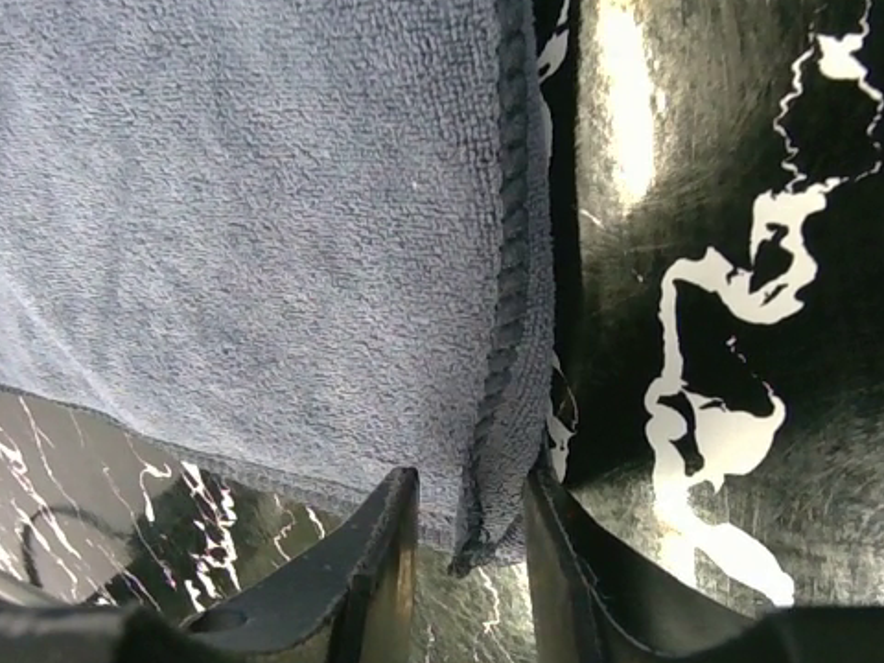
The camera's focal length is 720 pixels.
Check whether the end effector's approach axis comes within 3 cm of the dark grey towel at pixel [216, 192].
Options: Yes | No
No
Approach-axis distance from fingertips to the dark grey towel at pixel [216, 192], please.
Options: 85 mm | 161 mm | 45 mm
45 mm
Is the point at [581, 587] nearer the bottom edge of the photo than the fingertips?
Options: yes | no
yes
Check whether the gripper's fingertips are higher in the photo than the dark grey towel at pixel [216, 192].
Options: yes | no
no
